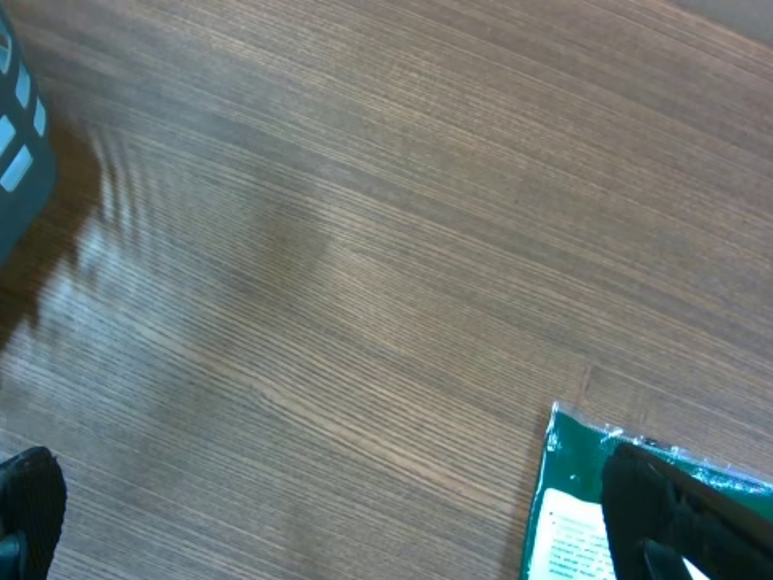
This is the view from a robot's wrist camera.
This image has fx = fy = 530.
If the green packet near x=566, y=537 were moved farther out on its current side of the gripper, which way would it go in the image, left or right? right
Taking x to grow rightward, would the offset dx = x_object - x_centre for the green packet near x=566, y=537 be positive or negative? positive
